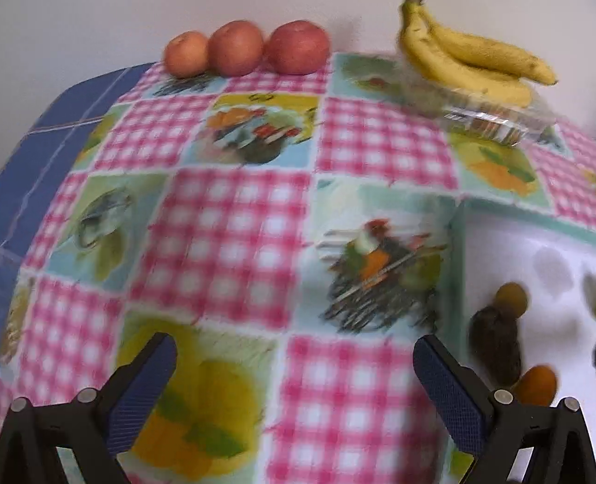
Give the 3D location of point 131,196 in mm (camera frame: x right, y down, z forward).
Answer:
(-150, -42, 224)

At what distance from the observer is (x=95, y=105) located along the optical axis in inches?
12.79

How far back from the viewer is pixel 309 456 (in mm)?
131

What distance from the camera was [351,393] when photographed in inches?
5.87

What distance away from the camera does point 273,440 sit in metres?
0.137

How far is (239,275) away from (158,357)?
105 millimetres

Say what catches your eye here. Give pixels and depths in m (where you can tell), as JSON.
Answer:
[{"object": "tray", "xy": [464, 250], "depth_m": 0.153}, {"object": "clear box", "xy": [487, 120]}]

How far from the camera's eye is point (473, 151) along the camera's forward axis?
0.232m

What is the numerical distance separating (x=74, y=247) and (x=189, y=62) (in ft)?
0.860

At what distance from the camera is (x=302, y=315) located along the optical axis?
173mm

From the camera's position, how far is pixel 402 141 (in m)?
0.235

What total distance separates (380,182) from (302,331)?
0.415 feet

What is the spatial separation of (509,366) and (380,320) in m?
0.091

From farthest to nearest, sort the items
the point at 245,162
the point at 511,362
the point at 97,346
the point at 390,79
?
the point at 390,79 → the point at 245,162 → the point at 97,346 → the point at 511,362

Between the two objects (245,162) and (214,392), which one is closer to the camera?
(214,392)

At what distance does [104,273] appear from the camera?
0.623 feet

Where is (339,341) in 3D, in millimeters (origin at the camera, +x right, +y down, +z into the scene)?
(25, 60, 165)

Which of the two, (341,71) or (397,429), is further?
(341,71)
